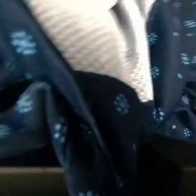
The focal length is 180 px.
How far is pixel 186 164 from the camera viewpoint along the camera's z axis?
3.6cm

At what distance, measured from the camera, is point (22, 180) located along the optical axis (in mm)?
39

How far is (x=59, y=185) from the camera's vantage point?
3.9 cm

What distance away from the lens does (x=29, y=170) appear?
0.038 meters

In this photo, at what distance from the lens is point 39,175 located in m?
0.038

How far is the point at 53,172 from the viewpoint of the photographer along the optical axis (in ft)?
0.125

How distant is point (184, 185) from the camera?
3.7cm

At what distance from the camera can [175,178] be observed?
0.037 meters
